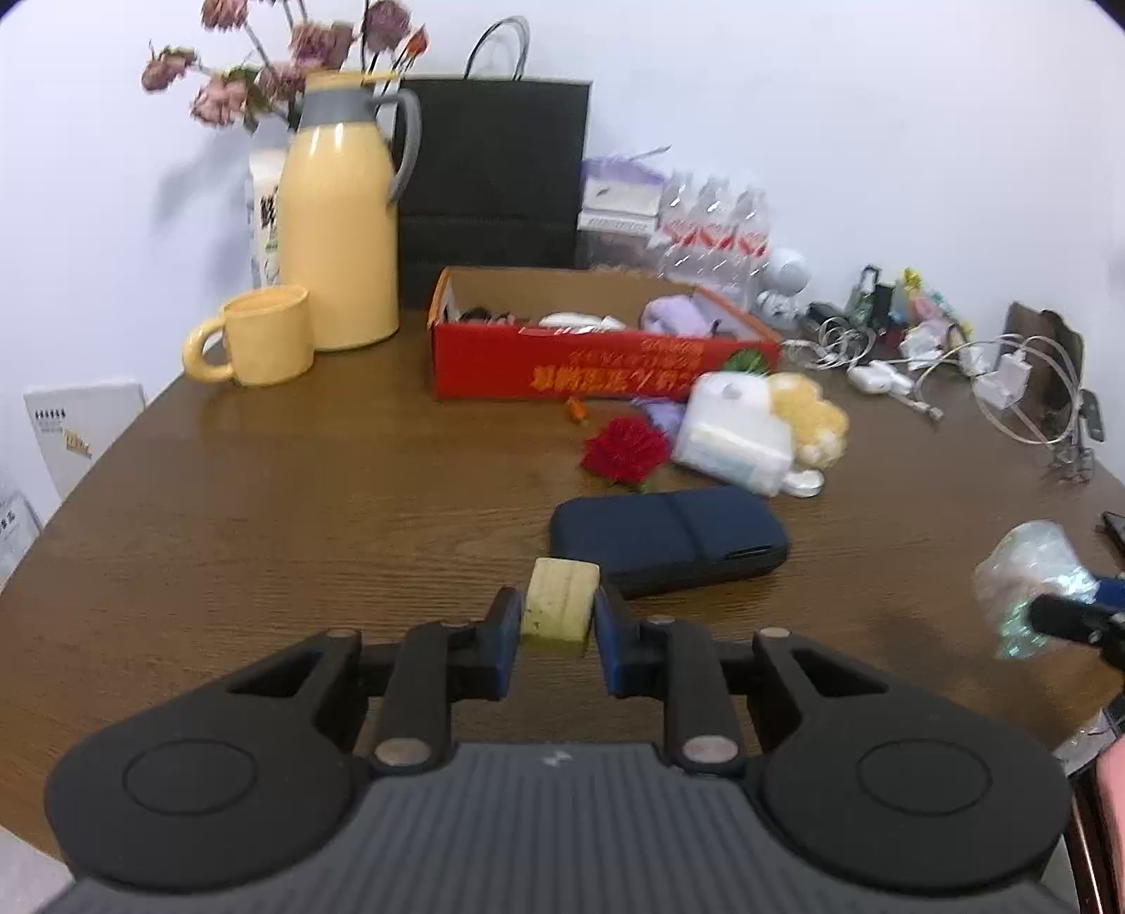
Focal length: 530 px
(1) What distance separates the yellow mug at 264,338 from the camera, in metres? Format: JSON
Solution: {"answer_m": 0.427}
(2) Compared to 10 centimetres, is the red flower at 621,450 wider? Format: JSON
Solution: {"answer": false}
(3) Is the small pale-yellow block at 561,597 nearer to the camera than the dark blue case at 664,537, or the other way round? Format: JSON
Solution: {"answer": "small pale-yellow block"}
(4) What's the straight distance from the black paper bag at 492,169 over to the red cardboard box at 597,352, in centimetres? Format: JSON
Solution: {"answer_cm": 34.2}
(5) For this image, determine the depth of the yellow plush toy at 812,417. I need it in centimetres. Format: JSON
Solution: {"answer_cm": 37.8}
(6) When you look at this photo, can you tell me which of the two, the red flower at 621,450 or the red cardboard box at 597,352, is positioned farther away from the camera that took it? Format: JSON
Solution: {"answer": "red cardboard box"}
